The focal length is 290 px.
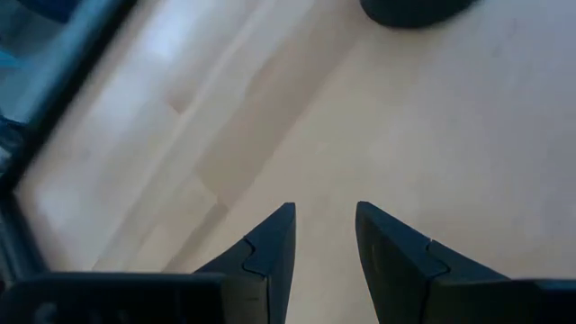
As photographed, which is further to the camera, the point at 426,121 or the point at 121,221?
the point at 121,221

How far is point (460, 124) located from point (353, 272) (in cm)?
9.7

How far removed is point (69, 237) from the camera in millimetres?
258

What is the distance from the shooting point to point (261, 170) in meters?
0.195

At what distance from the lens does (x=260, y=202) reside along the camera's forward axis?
7.46 inches

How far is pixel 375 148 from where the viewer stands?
6.60 inches

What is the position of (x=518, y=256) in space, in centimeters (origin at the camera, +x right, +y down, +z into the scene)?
(10.3, 4.1, 13.0)

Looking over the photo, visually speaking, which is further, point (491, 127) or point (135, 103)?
point (135, 103)

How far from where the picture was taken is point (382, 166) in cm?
16.4

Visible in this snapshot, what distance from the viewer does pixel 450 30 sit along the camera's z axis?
16.6 centimetres

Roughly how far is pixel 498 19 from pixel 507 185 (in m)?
0.092

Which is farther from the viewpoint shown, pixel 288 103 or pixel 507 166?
pixel 288 103

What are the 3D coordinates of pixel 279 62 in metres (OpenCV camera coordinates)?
(-0.008, -0.074, 0.211)

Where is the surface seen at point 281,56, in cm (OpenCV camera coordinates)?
(-0.7, -7.9, 21.2)

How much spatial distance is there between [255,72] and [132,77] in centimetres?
13.8

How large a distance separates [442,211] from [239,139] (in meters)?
0.135

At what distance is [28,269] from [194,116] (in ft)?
0.658

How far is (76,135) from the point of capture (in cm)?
29.1

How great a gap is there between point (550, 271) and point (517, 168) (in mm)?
46

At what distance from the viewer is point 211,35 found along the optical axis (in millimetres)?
246

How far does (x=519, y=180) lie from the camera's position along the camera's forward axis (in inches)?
5.38

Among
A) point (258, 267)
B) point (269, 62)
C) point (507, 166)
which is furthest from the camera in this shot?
point (269, 62)

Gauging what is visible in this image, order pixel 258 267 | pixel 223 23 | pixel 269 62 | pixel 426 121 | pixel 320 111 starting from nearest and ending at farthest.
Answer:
pixel 258 267 < pixel 426 121 < pixel 320 111 < pixel 269 62 < pixel 223 23
